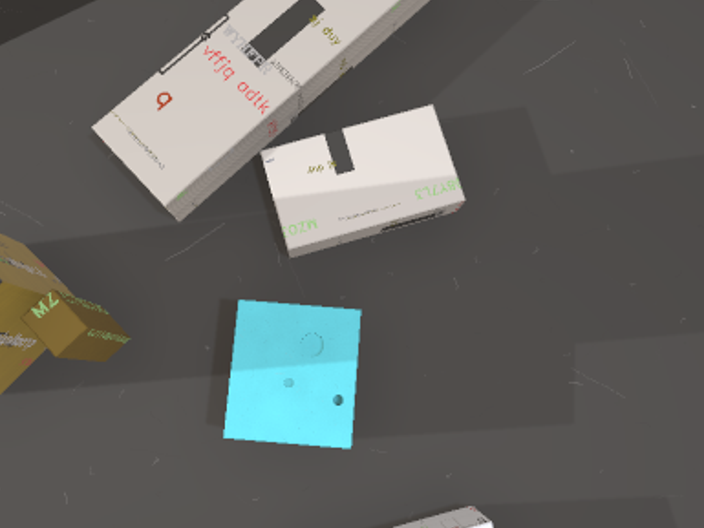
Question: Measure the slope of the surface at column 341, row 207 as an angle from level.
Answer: ~0°.

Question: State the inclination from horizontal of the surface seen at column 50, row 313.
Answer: ~0°.

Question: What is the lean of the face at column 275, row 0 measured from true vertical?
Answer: ~90°.

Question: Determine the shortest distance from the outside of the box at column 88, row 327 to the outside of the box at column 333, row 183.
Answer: ~11 centimetres.

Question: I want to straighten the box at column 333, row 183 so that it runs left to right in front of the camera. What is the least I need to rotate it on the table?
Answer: ~17°.

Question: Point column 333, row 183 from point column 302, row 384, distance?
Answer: ~12 centimetres.

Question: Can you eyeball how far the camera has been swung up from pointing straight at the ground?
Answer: ~10°.

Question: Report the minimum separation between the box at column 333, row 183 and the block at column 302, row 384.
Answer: ~3 centimetres.

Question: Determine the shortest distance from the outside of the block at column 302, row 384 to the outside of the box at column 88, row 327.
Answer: ~7 centimetres.

